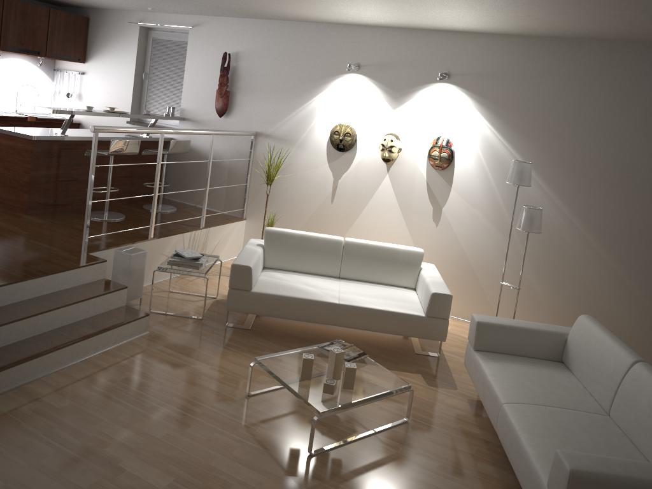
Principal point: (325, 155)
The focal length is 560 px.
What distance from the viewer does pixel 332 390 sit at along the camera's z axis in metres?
3.25

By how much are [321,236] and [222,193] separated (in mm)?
2119

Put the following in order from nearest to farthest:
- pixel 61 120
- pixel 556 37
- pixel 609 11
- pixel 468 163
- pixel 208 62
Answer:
pixel 609 11
pixel 556 37
pixel 468 163
pixel 208 62
pixel 61 120

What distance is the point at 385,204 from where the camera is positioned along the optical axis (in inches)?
230

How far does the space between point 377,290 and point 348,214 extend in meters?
1.36

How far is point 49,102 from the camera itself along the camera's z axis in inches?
319

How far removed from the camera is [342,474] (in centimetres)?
295

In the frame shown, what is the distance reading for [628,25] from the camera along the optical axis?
13.6ft

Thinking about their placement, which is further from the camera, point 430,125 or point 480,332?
point 430,125

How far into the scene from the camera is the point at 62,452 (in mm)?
2820

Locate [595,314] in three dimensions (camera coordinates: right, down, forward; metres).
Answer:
(2.40, 1.42, 4.97)

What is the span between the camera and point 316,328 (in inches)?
190

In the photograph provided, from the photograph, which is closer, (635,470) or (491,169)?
(635,470)

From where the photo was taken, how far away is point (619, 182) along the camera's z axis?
486 cm

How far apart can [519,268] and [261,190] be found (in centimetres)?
295

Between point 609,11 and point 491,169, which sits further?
point 491,169

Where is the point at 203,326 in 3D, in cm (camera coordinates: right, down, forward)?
(-100, 140, 453)

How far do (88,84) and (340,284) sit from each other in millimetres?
5005

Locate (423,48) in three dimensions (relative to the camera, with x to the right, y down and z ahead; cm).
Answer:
(98, -108, 563)

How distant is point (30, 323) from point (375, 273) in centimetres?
274

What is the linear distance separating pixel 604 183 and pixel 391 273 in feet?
6.70

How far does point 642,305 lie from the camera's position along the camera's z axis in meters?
4.81

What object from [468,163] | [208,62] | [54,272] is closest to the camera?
[54,272]
